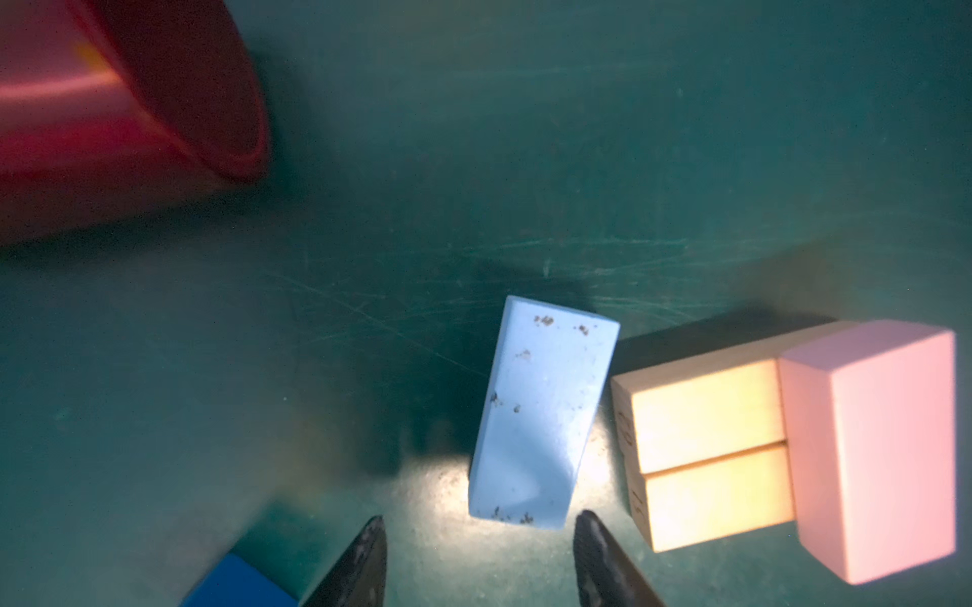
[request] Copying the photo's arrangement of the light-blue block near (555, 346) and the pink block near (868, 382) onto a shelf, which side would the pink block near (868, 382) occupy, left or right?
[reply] right
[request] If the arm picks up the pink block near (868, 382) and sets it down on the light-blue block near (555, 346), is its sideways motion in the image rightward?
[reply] no
